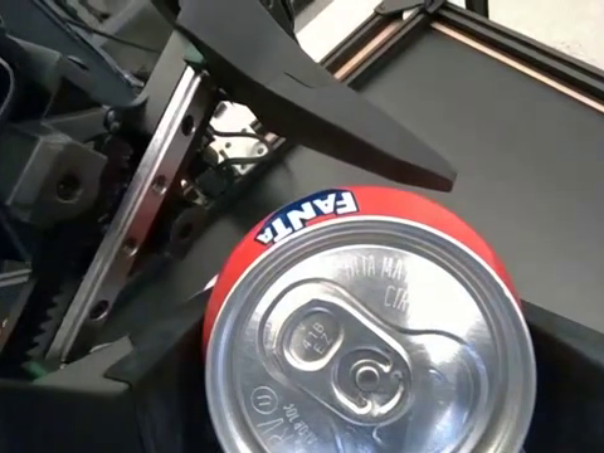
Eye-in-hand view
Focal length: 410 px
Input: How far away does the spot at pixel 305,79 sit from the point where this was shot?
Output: It's 9.9 cm away.
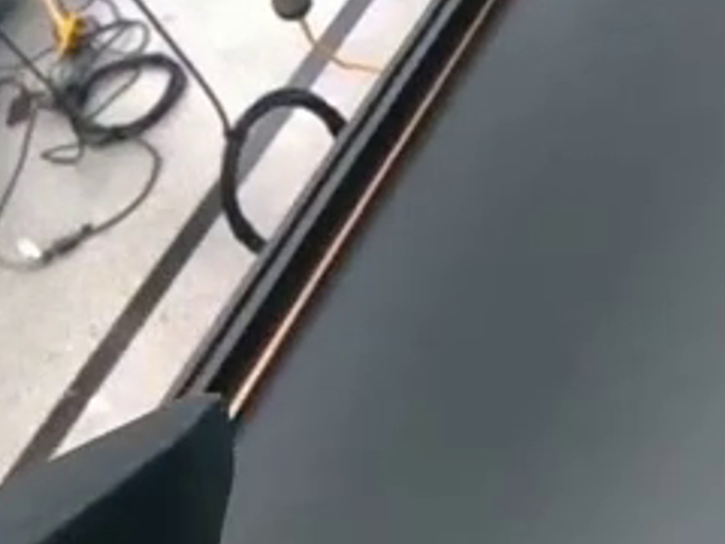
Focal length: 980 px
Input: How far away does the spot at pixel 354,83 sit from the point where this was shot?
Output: It's 193.6 cm away.
